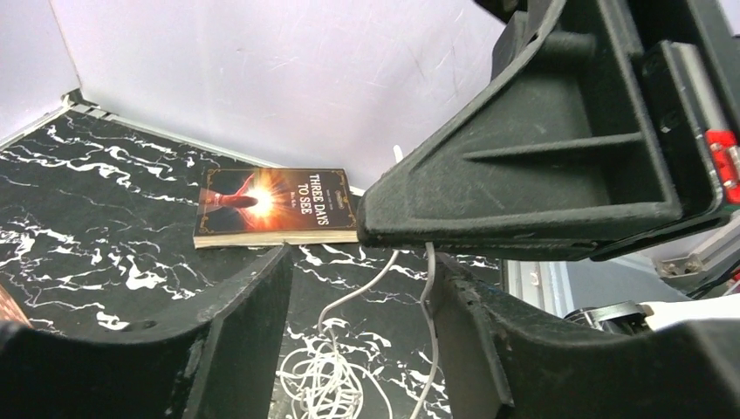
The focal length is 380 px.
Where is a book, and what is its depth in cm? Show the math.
Location: (265, 205)
Opposite edges: (198, 208), (350, 203)
Apparent span = √((350 − 198)² + (208 − 203)²) = 152 px
Real span ≈ 20.3 cm
Distance from the camera = focal length × real span / apparent span = 380 × 20.3 / 152 = 50.8 cm
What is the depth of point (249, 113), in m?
0.580
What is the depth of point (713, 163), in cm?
9.2
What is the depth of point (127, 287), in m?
0.405
